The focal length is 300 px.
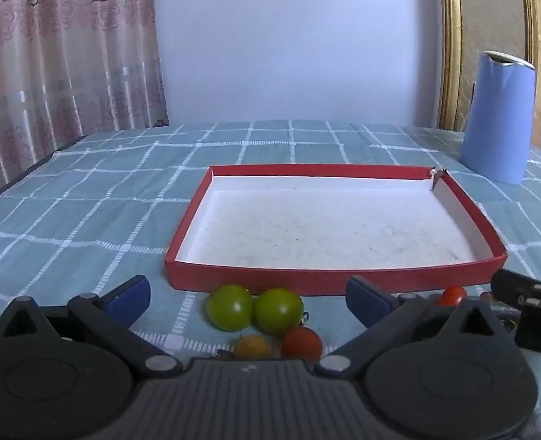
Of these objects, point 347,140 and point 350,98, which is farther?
point 350,98

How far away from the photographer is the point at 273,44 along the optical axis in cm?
101.7

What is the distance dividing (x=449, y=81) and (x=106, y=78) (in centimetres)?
131.0

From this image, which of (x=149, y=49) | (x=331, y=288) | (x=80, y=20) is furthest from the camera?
(x=149, y=49)

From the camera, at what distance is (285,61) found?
104.2 cm

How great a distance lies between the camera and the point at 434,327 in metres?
0.083

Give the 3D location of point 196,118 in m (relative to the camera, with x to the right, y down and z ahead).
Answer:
(-0.334, -0.463, 1.281)

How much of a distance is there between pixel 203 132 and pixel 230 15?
28.55 inches

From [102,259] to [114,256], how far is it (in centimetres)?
1.3

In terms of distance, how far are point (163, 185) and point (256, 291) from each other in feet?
0.819

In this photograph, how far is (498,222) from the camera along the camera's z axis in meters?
0.313

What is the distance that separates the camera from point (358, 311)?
0.407 feet

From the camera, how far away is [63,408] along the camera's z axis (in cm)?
3.8

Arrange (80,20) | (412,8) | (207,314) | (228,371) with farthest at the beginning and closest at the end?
1. (412,8)
2. (80,20)
3. (207,314)
4. (228,371)

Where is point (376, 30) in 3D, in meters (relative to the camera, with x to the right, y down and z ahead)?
(0.403, -0.681, 0.877)

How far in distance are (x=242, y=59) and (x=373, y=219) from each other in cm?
102.3

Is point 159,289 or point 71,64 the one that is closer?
point 159,289

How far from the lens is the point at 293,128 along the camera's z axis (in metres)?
0.633

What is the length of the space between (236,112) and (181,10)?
0.540 m

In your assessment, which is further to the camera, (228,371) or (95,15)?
(95,15)

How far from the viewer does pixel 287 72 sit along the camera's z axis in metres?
1.064

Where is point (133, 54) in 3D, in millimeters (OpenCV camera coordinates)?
(-600, -737, 1073)

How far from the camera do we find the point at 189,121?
129.6cm
